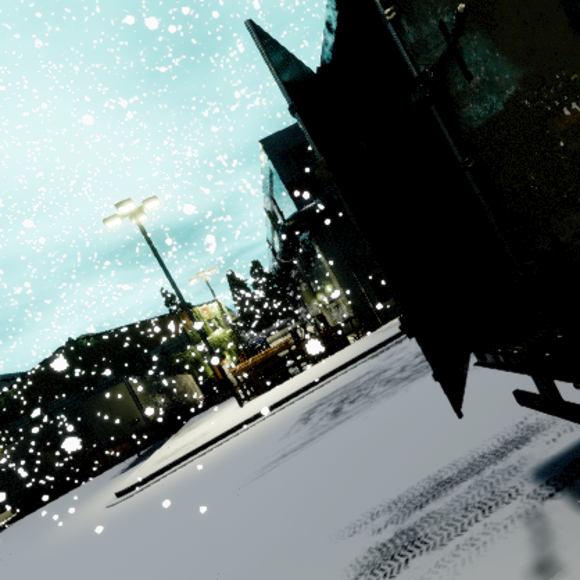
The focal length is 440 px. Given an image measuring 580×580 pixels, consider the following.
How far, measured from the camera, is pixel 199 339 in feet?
128

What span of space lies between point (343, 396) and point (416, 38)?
1012 centimetres

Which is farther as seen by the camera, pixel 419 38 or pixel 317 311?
pixel 317 311

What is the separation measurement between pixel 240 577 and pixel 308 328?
32165 millimetres

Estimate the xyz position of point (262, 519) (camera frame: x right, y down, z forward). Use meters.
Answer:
(-0.36, 3.30, 6.21)

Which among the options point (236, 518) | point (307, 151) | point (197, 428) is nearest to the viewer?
point (236, 518)

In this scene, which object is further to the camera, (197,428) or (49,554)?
(197,428)

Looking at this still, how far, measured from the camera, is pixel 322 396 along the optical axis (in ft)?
43.3

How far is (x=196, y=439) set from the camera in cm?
1761

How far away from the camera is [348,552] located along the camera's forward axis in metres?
4.09

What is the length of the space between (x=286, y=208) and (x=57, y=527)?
1862 centimetres

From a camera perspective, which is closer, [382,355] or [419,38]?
[419,38]

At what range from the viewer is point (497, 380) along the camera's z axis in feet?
20.7

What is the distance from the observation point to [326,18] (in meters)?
3.27

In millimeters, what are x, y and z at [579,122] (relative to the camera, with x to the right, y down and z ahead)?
(1047, -601, 1526)

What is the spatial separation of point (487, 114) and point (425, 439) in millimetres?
4733

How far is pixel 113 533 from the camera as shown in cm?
1077

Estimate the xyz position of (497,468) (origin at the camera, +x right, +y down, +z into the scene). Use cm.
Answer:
(204, 175, 401)

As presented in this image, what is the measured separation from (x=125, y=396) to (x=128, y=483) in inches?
326

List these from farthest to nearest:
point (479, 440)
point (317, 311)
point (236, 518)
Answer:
point (317, 311) → point (236, 518) → point (479, 440)

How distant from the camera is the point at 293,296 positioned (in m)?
52.0

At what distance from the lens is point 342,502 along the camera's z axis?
5231 millimetres

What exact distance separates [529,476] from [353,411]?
5.90 metres
